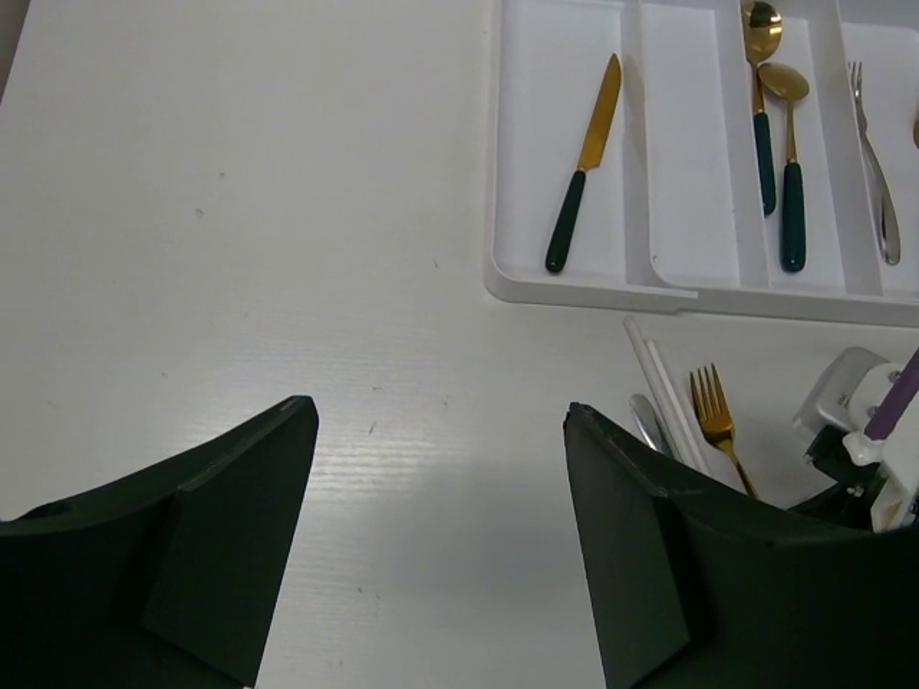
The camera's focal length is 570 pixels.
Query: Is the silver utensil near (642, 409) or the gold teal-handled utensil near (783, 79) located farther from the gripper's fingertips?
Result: gold teal-handled utensil
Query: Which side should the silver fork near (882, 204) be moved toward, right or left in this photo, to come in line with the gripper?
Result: left
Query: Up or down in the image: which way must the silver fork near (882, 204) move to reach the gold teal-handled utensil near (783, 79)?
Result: up
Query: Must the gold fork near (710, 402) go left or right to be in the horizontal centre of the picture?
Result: left
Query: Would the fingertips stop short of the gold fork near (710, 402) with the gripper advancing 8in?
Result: no
